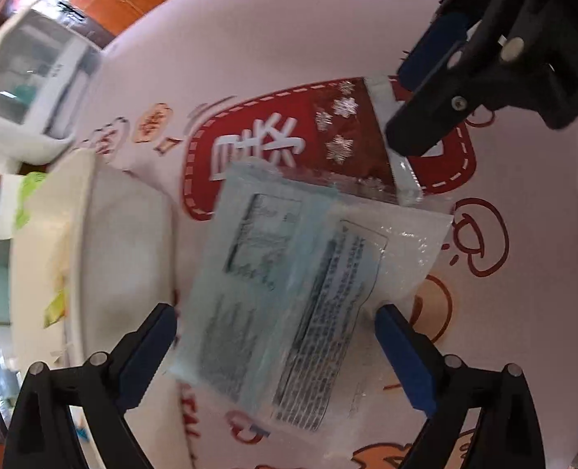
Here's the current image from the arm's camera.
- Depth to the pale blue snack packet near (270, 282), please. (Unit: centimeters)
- Depth: 11.5 centimeters.
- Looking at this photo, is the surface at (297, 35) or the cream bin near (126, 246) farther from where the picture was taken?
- The surface at (297, 35) is further away.
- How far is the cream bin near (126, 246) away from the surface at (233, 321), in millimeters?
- My estimate is 79 millimeters.
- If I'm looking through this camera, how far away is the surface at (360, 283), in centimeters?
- Estimated at 10.4 centimeters.
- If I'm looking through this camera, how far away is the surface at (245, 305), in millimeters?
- It's 117 millimeters away.
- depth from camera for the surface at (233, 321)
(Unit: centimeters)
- Depth: 11.8 centimeters.
